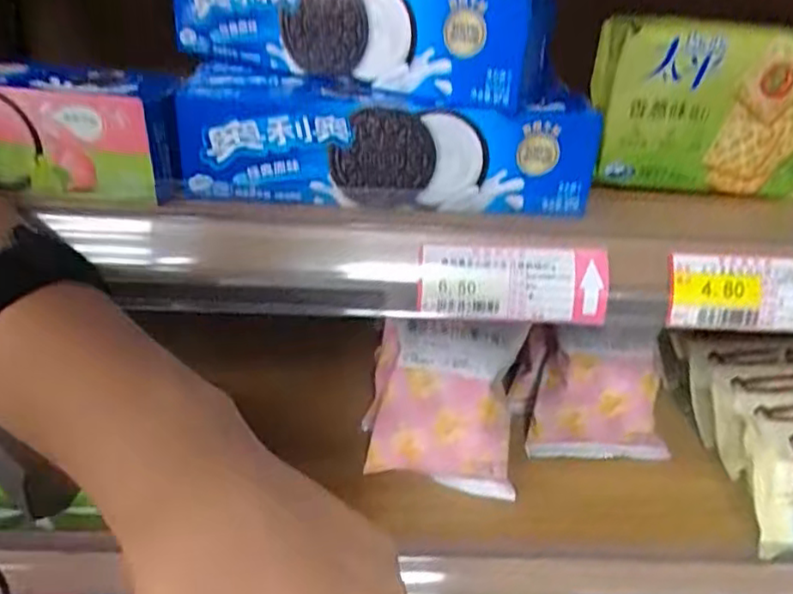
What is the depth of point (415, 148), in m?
0.312
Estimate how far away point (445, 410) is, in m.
0.468
